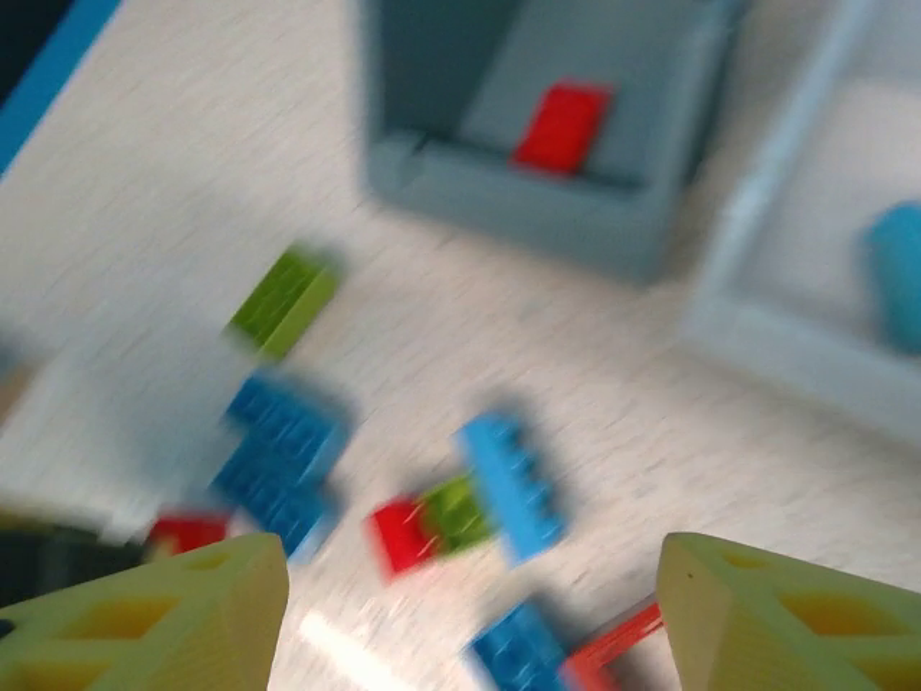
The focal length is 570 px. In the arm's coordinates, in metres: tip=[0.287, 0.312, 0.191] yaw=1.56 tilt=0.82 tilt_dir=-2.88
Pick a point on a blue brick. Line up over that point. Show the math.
Blue brick: pixel (515, 500)
Spot straight below the gripper: (577, 548)
Offset right in the image: about -0.022 m
Offset up in the image: about 0.020 m
Image right, in the arm's axes = (cos(yaw), sin(yaw)) = (cos(1.56), sin(1.56)) = (0.011, 1.000)
Image up, in the arm's axes = (-sin(yaw), cos(yaw)) = (-1.000, 0.011)
Move = offset right * image right + offset up * image up = -0.022 * (0.011, 1.000) + 0.020 * (-1.000, 0.011) = (-0.020, -0.022) m
New position = tip + move = (0.287, 0.312) + (-0.020, -0.022) = (0.267, 0.290) m
Distance to move = sqrt((-0.020)^2 + (-0.022)^2) = 0.030 m
Already lined up (within 0.02 m)? 0.030 >= 0.02, so no
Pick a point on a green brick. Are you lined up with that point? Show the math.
Green brick: pixel (298, 287)
Spot straight below the gripper: (577, 548)
Offset right in the image: about -0.144 m
Offset up in the image: about 0.138 m
Image right, in the arm's axes = (cos(yaw), sin(yaw)) = (cos(1.56), sin(1.56)) = (0.011, 1.000)
Image up, in the arm's axes = (-sin(yaw), cos(yaw)) = (-1.000, 0.011)
Move = offset right * image right + offset up * image up = -0.144 * (0.011, 1.000) + 0.138 * (-1.000, 0.011) = (-0.140, -0.142) m
New position = tip + move = (0.287, 0.312) + (-0.140, -0.142) = (0.147, 0.170) m
Distance to move = sqrt((-0.140)^2 + (-0.142)^2) = 0.199 m
Lined up (within 0.02 m)? 0.199 >= 0.02, so no
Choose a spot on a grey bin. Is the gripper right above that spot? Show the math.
Grey bin: pixel (458, 71)
Spot straight below the gripper: (577, 548)
Offset right in the image: about -0.045 m
Offset up in the image: about 0.249 m
Image right, in the arm's axes = (cos(yaw), sin(yaw)) = (cos(1.56), sin(1.56)) = (0.011, 1.000)
Image up, in the arm's axes = (-sin(yaw), cos(yaw)) = (-1.000, 0.011)
Move = offset right * image right + offset up * image up = -0.045 * (0.011, 1.000) + 0.249 * (-1.000, 0.011) = (-0.249, -0.042) m
New position = tip + move = (0.287, 0.312) + (-0.249, -0.042) = (0.038, 0.270) m
Distance to move = sqrt((-0.249)^2 + (-0.042)^2) = 0.253 m
Lined up (within 0.02 m)? 0.253 >= 0.02, so no
